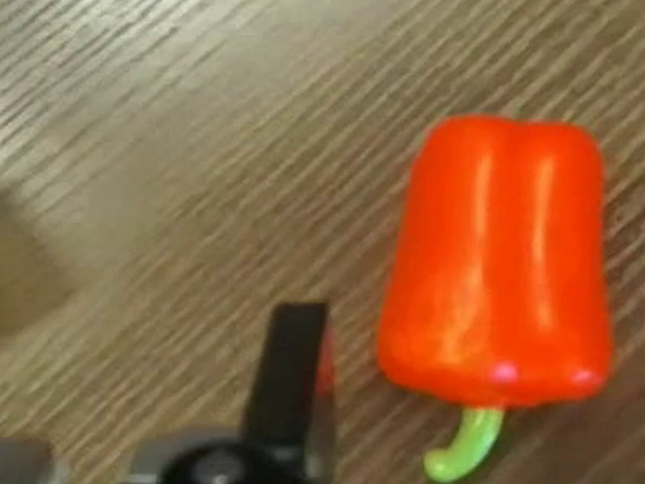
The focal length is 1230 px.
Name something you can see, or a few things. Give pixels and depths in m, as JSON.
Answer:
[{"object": "pepper", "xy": [500, 270], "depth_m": 0.241}]

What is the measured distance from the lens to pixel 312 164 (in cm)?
27.9

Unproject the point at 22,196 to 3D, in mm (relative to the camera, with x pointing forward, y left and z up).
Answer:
(283, 66, 10)

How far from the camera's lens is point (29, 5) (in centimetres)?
28.3

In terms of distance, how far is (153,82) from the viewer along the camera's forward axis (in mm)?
282

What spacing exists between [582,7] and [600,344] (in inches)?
3.21

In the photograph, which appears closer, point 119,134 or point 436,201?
point 436,201

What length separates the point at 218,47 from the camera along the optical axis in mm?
281

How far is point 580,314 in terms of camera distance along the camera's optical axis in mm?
243

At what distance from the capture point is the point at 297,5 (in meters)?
0.280

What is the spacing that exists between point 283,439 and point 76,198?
0.167 m

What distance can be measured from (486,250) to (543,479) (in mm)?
65

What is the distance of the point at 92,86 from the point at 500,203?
9.9cm

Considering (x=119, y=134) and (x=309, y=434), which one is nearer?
(x=309, y=434)

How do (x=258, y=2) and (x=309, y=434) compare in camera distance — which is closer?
(x=309, y=434)

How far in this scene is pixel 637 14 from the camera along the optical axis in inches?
10.86

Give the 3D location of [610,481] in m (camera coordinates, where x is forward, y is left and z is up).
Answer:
(0.275, -0.066, -0.054)

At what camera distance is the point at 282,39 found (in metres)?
0.280
